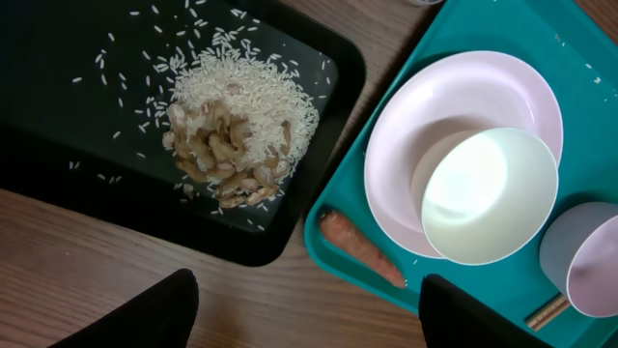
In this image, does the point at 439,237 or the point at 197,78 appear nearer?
the point at 197,78

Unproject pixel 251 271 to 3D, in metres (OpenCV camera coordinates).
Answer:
(-0.055, 0.091, 0.298)

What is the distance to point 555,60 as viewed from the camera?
278mm

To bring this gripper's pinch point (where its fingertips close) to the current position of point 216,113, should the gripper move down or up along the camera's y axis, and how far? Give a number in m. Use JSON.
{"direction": "up", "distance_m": 0.079}

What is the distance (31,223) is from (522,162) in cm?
41.4

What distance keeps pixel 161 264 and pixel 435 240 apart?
0.805ft

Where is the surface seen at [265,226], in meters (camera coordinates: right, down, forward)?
(-0.040, 0.046, 0.283)

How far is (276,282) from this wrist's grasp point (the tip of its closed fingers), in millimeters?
224

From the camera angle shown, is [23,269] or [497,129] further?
[23,269]

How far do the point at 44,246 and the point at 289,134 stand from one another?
0.227 meters

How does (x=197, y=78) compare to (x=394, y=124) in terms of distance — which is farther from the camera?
(x=394, y=124)

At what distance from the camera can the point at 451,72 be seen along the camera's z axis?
0.254 metres

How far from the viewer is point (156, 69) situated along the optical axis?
232 millimetres

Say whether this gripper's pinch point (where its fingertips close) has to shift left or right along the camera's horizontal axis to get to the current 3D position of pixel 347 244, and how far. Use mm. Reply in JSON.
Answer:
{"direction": "right", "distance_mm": 33}

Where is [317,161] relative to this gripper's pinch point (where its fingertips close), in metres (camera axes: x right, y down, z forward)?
(0.007, -0.044, 0.159)

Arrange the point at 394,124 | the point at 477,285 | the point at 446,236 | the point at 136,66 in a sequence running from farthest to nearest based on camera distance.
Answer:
the point at 477,285, the point at 446,236, the point at 394,124, the point at 136,66

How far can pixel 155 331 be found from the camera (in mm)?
72

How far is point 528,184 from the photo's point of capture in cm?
27.0

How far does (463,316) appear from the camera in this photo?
2.77 inches

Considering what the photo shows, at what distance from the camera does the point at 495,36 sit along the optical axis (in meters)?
0.263

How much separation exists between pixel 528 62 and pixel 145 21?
31.5cm

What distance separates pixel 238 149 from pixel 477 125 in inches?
8.27

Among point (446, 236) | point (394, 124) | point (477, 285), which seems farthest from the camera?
point (477, 285)

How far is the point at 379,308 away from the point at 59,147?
328mm

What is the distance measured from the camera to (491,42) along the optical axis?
26.4 centimetres

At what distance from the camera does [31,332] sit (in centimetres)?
28.4

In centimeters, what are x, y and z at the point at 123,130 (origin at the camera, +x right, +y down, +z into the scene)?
(-14.4, -3.4, 24.1)
